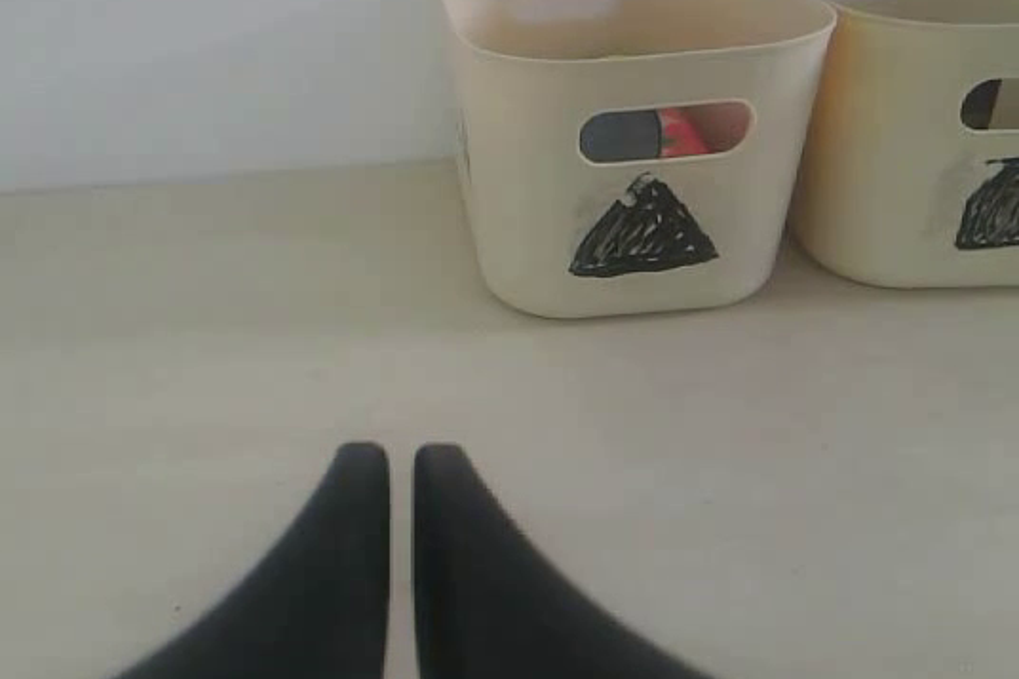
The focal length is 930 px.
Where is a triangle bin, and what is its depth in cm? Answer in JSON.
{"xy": [641, 168], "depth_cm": 41.6}
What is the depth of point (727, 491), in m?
0.36
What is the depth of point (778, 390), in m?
0.41
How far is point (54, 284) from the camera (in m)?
0.54
